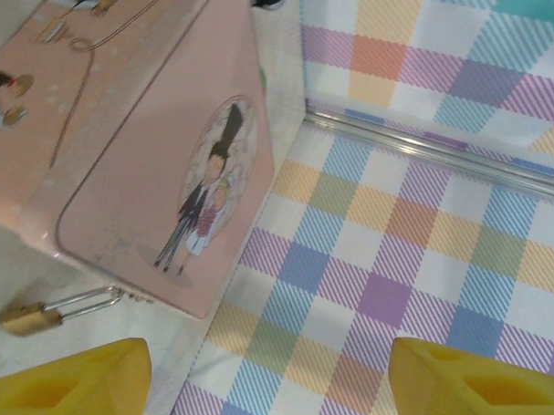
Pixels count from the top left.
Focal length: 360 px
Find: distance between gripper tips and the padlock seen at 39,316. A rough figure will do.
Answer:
Approximately 8 in
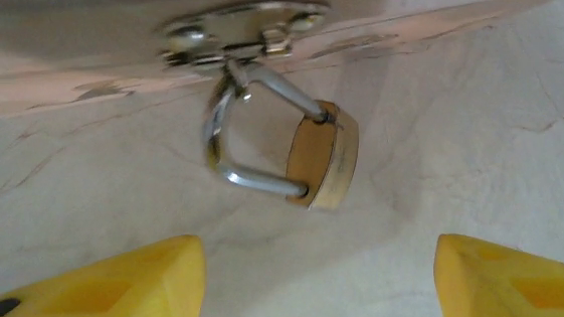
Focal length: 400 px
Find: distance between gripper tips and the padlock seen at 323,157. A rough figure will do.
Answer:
Approximately 1 in
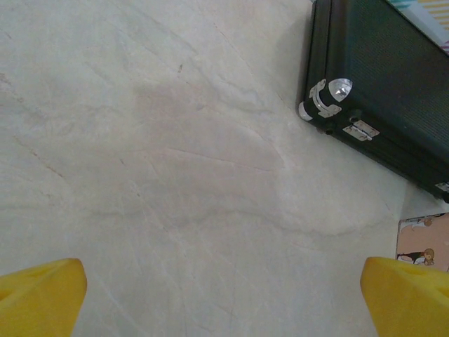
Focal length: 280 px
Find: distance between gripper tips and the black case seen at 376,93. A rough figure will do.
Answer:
Approximately 10 in
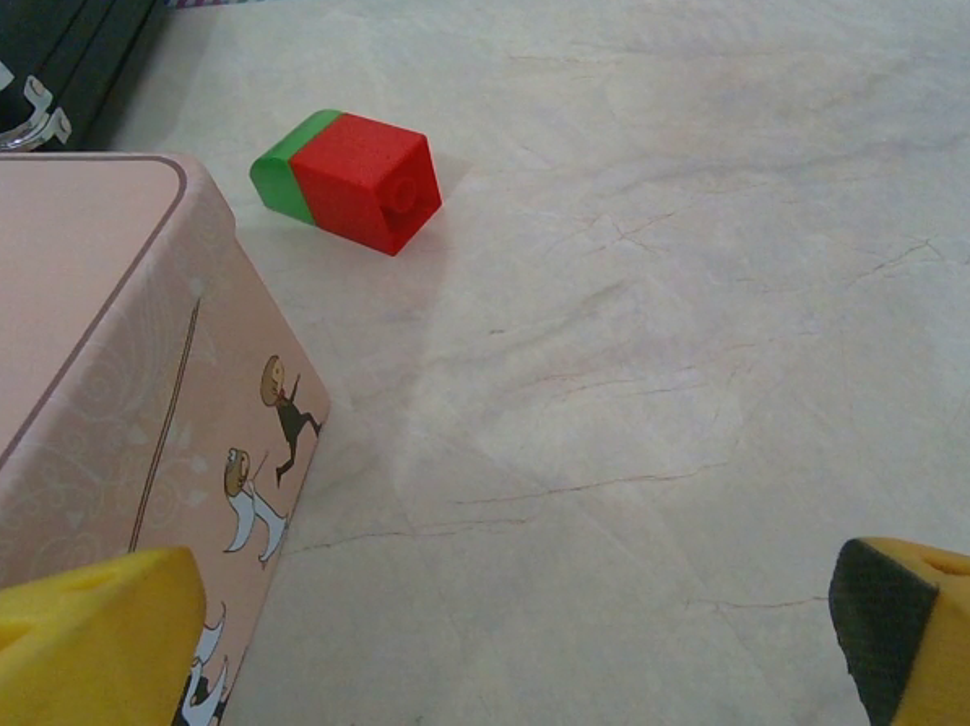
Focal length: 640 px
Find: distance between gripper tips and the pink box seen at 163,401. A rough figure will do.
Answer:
Approximately 3 in
